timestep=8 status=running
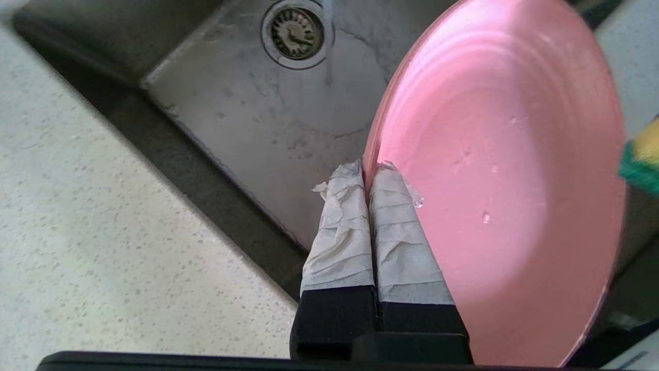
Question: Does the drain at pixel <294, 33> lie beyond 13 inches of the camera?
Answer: yes

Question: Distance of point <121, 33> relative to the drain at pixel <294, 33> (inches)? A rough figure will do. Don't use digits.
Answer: ten inches

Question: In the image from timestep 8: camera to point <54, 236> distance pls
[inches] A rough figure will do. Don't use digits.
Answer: twelve inches

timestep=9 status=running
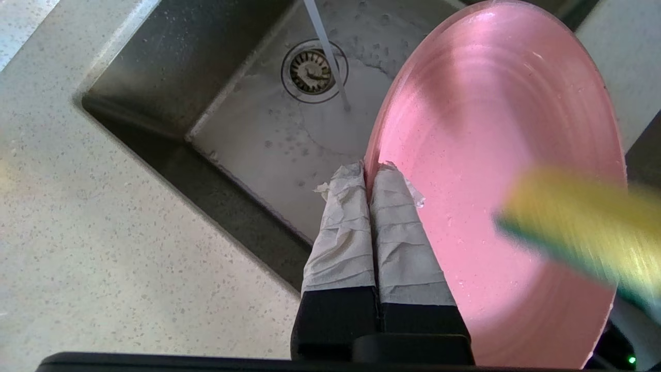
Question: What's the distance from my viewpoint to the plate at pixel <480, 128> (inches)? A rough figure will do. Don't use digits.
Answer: eight inches

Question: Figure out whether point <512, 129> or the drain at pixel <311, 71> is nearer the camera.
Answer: point <512, 129>

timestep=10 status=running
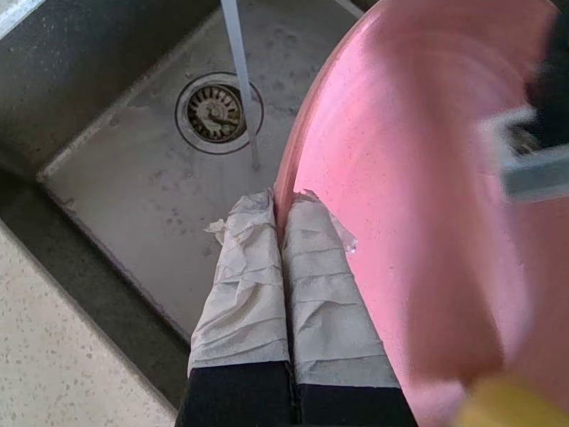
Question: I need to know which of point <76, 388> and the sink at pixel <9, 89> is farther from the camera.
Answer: the sink at pixel <9, 89>

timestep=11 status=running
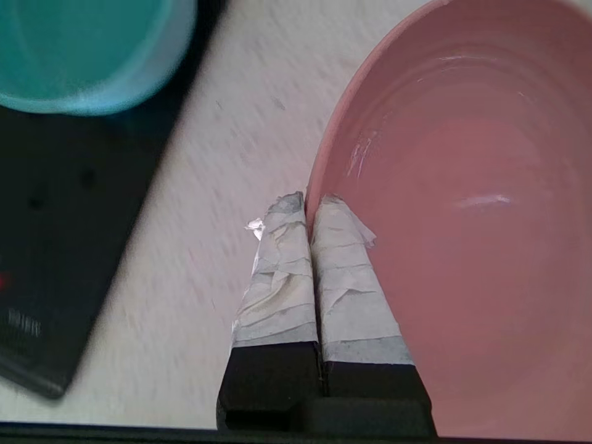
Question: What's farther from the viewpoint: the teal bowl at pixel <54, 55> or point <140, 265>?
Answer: point <140, 265>

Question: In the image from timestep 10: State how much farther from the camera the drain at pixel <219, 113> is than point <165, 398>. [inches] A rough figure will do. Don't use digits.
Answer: thirteen inches

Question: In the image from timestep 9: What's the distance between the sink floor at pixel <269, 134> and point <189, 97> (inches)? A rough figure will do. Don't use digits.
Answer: six inches

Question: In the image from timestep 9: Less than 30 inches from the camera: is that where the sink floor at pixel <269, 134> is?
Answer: yes

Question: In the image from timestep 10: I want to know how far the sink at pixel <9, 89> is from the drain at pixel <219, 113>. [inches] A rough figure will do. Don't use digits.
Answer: eleven inches

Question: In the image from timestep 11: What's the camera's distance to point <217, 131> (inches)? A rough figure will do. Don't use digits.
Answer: nine inches

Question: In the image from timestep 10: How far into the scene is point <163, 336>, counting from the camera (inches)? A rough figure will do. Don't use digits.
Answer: twenty inches

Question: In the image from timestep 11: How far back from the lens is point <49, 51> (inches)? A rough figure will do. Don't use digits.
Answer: eight inches

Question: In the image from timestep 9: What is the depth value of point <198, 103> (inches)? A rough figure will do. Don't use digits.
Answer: twenty-three inches

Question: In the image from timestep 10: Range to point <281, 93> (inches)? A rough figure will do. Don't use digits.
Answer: twenty-seven inches

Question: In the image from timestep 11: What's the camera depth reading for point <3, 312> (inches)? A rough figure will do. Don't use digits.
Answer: nine inches

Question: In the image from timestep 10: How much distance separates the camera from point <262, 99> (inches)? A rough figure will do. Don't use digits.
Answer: twenty-six inches

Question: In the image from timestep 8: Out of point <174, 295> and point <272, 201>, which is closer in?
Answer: point <174, 295>

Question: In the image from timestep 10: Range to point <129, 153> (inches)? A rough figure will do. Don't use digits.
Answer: twenty-five inches

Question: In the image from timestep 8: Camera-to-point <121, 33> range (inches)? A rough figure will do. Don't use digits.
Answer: seventeen inches

